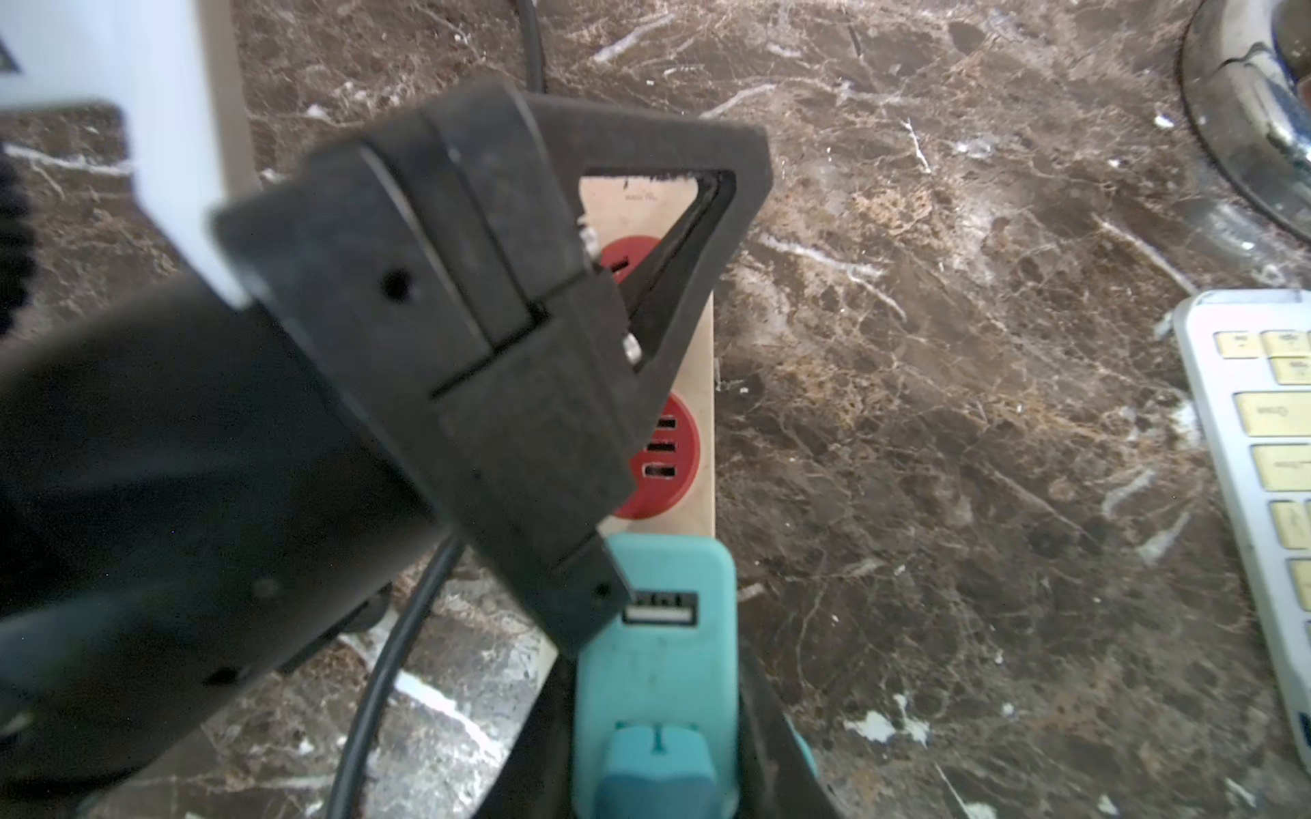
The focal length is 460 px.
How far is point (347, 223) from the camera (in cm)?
3.6
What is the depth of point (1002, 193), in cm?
18.2
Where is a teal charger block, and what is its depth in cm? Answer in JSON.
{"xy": [657, 672], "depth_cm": 7.2}
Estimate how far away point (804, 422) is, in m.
0.160
